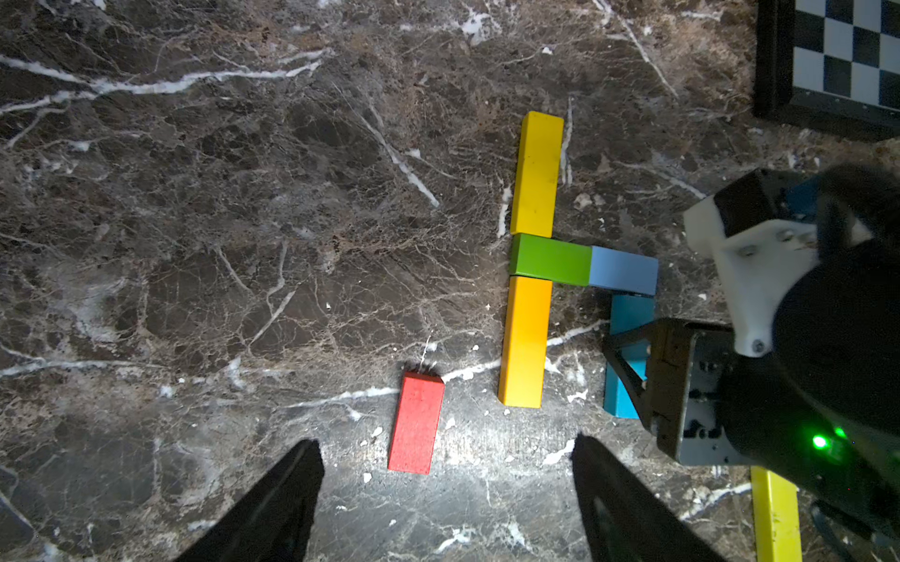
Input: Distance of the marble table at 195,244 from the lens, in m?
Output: 0.218 m from the camera.
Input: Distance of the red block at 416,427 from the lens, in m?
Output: 0.222 m from the camera.
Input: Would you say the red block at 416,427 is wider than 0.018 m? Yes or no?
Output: yes
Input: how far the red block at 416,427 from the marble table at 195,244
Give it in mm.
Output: It comes to 194 mm.
